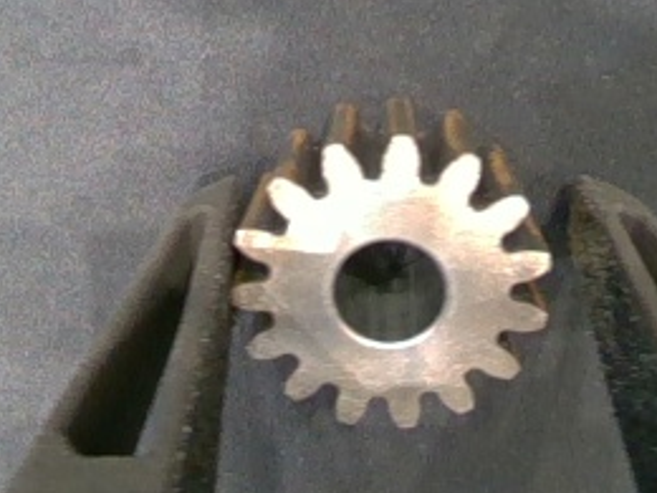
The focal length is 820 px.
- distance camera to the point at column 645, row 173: 125 millimetres
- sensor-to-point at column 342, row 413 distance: 115 millimetres
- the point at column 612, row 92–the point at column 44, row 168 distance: 89 millimetres
